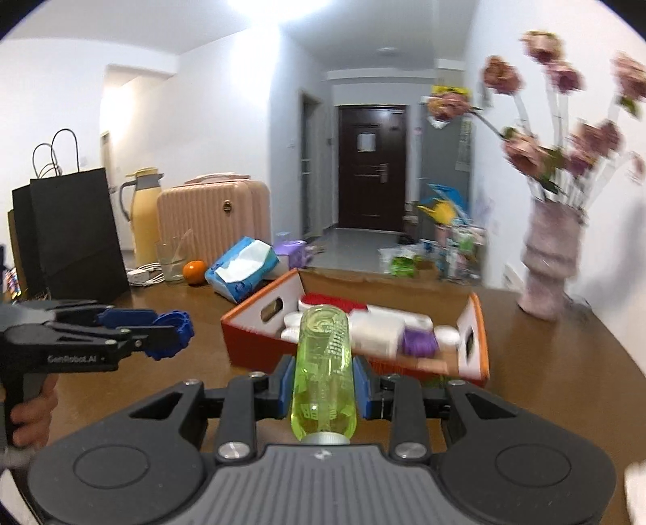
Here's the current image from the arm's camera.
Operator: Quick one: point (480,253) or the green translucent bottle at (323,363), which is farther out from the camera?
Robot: point (480,253)
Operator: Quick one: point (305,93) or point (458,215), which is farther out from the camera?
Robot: point (305,93)
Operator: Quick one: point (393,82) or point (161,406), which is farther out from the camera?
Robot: point (393,82)
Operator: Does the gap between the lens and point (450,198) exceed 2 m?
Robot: yes
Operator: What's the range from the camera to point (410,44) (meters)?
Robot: 2.61
